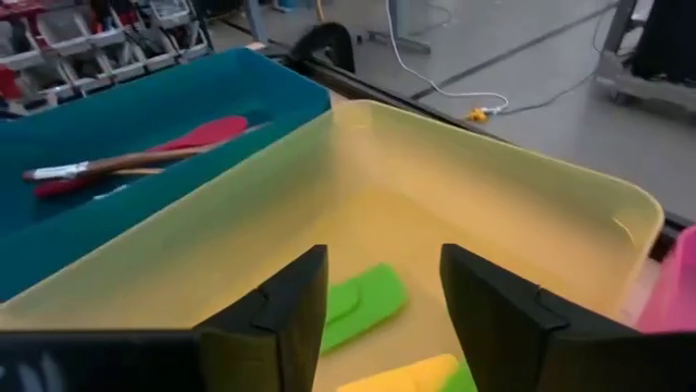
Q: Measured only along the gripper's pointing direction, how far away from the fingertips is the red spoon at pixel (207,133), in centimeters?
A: 25.5cm
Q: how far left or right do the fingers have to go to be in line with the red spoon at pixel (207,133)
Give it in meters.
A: left: 0.153m
